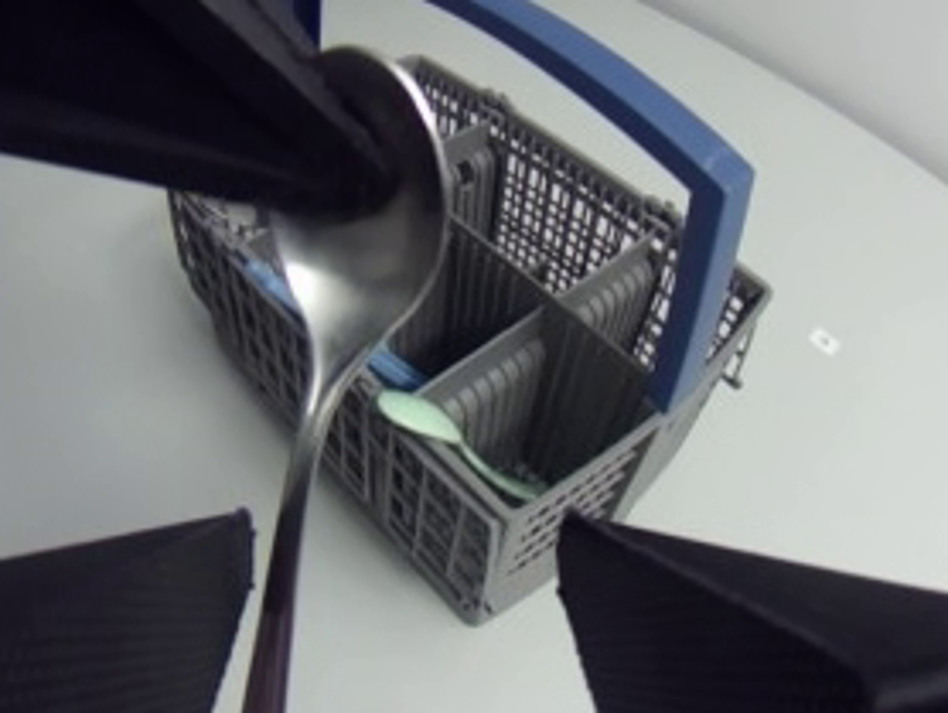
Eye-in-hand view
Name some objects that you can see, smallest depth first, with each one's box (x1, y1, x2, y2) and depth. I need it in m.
light green plastic spoon: [379, 389, 542, 505]; 0.237 m
gray plastic cutlery basket: [171, 58, 767, 624]; 0.281 m

